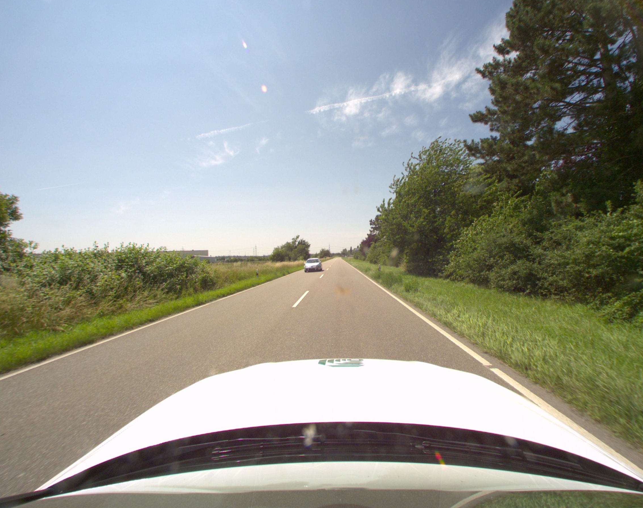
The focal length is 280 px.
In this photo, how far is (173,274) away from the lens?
13.5 meters

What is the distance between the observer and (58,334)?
22.1 ft

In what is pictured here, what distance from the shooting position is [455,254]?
620 inches

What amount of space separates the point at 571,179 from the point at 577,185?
0.34 meters

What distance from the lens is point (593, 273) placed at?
6.13 meters

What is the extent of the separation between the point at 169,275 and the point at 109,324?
6.64 meters

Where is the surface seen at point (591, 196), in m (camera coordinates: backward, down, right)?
(-9.35, -2.05, 9.70)

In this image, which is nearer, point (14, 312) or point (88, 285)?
point (14, 312)

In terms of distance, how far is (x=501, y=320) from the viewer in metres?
5.29

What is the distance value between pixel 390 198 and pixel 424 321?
18580 mm

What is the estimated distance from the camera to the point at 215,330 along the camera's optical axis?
626 cm

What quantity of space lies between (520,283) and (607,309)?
3.99m

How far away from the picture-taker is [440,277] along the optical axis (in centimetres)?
1854

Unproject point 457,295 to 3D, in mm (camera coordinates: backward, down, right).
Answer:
(-9751, 1487, 4944)

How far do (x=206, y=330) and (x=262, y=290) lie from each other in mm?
8200

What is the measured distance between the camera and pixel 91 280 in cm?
1016

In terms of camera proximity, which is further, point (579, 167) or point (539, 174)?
point (539, 174)

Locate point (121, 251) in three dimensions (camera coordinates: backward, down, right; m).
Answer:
(-12.39, -0.12, -8.52)

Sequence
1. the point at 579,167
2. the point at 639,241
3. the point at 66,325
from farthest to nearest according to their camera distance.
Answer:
the point at 579,167 > the point at 66,325 > the point at 639,241

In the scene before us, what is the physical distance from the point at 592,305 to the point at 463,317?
157 inches

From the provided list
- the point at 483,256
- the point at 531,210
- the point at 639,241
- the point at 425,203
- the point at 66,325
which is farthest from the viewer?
the point at 425,203

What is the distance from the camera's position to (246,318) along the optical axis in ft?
24.2
